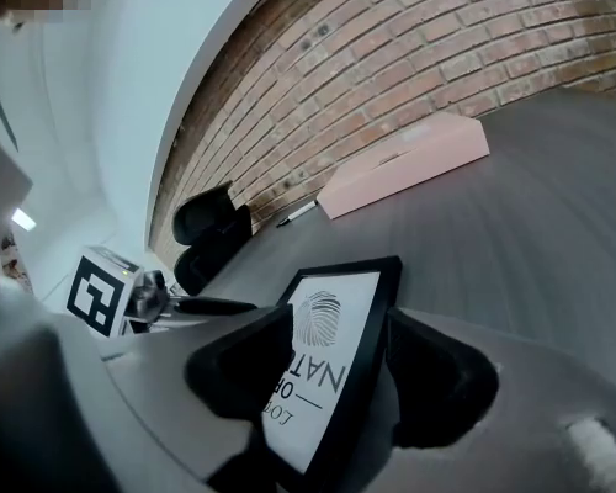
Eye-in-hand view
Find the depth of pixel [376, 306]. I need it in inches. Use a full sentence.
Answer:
Pixel [376, 306] lies at roughly 5.8 in from the camera.
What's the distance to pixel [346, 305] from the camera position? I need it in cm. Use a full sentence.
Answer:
The distance between the lens and pixel [346, 305] is 17.5 cm.
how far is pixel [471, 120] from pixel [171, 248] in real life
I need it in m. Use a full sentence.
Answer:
Taking depth into account, pixel [171, 248] and pixel [471, 120] are 2.836 m apart.
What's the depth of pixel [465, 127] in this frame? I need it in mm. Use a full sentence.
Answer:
Pixel [465, 127] lies at roughly 179 mm from the camera.
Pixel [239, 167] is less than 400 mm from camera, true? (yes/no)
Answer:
no
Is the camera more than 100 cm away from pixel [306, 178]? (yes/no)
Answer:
no
